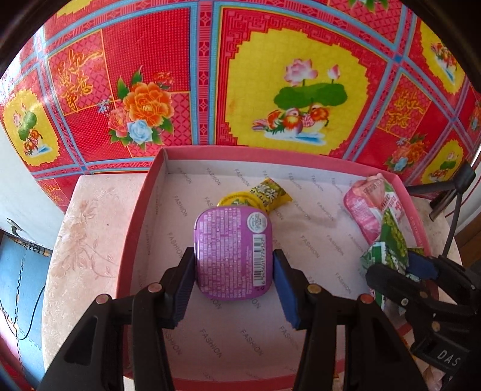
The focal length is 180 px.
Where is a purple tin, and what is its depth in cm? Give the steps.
Pixel: (233, 253)
Edges: (195, 254), (272, 251)
Apparent size = √((272 − 195)² + (254 − 251)²) = 77 px
Real size ≈ 4.6 cm
Distance = focal length × real size / apparent size = 180 × 4.6 / 77 = 10.8 cm
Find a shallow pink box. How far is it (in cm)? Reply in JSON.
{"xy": [141, 217], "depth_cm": 11.7}
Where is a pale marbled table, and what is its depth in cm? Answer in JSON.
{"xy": [87, 229], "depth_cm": 12.8}
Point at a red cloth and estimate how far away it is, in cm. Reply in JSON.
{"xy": [192, 75], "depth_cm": 10.0}
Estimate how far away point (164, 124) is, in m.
0.132
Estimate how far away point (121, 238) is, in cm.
13.0
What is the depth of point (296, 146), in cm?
15.2
